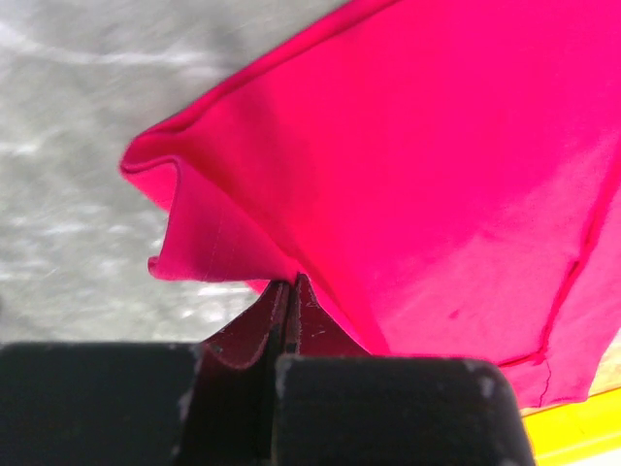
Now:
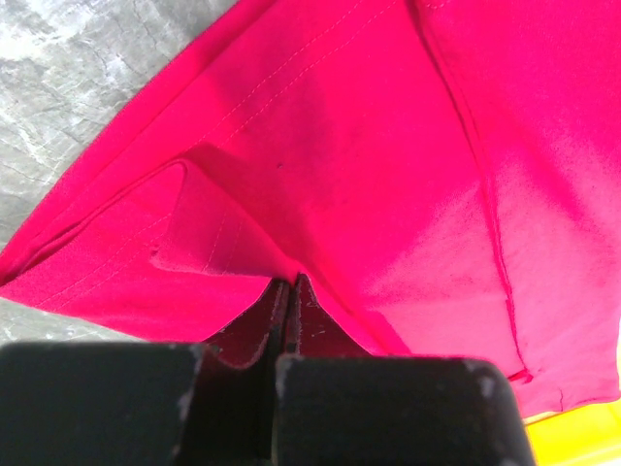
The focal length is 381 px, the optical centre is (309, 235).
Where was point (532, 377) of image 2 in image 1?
[543, 359]
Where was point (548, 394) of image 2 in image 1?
[539, 386]
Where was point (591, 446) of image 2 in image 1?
[552, 445]
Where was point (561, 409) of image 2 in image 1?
[539, 405]
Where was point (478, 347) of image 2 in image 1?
[523, 313]
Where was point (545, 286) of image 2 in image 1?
[608, 253]
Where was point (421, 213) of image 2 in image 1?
[583, 137]
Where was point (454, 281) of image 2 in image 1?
[555, 226]
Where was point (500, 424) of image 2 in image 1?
on the gripper
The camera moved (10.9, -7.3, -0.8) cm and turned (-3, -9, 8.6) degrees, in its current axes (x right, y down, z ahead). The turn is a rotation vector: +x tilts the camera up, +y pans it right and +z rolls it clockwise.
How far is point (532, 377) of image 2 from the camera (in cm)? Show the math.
Match in image 1: (543, 359)
Lens distortion: small
Corrected for the turn = (543, 359) rotated by (3, 9, -8.6) degrees = (648, 306)
Disparity in x = 648 - 532 = 116 px
Pixels from centre = 648 - 309 = 339 px
Depth = (focal length × move right - pixels from centre × move ahead) / disparity = (381 × 10.9 - 339 × (-0.8)) / 116 = (4152.9 - (-271.2)) / 116 = 4424.1 / 116 = 38.1 cm
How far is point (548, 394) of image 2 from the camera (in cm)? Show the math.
Match in image 1: (539, 386)
Lens distortion: small
Corrected for the turn = (539, 386) rotated by (3, 9, -8.6) degrees = (646, 336)
Disparity in x = 646 - 548 = 98 px
Pixels from centre = 646 - 309 = 337 px
Depth = (focal length × move right - pixels from centre × move ahead) / disparity = (381 × 10.9 - 337 × (-0.8)) / 98 = (4152.9 - (-269.6)) / 98 = 4422.5 / 98 = 45.1 cm
